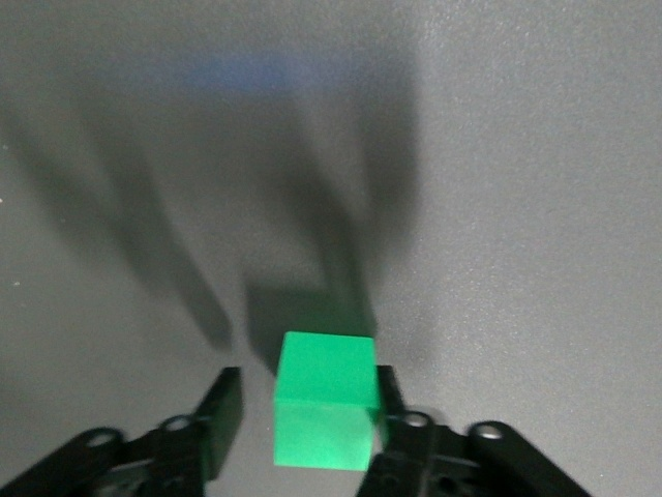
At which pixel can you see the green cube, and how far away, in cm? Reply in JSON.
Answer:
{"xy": [324, 400], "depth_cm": 13.0}

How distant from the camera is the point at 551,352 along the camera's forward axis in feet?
0.515

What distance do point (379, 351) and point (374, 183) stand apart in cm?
6.9

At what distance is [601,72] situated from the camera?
0.361ft

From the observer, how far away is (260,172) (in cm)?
12.6

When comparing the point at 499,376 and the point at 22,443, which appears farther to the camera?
the point at 22,443

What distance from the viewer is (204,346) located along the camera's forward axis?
0.160 metres

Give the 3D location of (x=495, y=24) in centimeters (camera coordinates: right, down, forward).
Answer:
(4.3, -6.1, 10.5)

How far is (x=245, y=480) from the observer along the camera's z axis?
0.200 metres

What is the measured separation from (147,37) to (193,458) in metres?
0.110

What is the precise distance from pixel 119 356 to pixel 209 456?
6.9cm

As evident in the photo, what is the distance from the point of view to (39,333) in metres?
0.158

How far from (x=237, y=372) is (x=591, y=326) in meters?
0.136

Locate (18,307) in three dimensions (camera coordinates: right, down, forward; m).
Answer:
(-0.121, 0.021, 0.153)

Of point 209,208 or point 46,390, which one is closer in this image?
point 209,208

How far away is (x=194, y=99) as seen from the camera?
11.6 centimetres

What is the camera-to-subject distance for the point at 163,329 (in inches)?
6.15

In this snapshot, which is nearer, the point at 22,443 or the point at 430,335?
the point at 430,335
